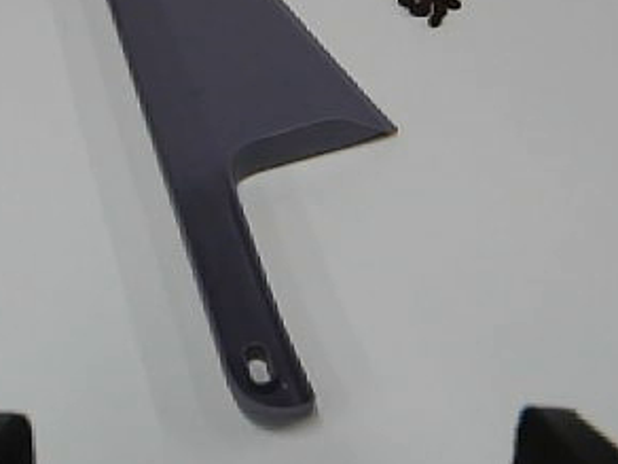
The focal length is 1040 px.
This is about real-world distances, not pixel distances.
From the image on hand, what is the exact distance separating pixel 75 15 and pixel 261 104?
0.457 ft

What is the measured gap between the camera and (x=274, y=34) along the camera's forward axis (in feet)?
1.85

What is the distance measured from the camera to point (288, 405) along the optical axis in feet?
1.36

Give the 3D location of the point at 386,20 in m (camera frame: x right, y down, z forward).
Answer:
(0.043, -0.117, 0.576)

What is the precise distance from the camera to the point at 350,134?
516 millimetres

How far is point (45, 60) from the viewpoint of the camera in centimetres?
56.7

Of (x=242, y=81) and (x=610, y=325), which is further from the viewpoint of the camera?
(x=242, y=81)

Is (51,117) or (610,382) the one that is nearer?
(610,382)

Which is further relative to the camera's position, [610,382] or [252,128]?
[252,128]

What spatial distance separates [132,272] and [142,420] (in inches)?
3.04

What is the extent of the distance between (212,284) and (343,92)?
13.6 centimetres

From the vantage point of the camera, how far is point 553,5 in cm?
57.9

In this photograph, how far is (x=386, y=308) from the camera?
451mm

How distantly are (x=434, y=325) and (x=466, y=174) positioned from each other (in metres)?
0.09

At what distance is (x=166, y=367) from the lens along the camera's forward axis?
1.429ft

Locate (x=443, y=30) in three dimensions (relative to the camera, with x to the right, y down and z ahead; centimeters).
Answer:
(7.3, -10.9, 56.9)

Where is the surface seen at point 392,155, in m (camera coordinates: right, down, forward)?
(0.041, -0.037, 0.510)

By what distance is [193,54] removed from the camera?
1.826ft

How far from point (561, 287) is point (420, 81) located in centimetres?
14.4

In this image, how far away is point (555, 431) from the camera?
111 millimetres

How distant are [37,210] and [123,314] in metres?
0.08
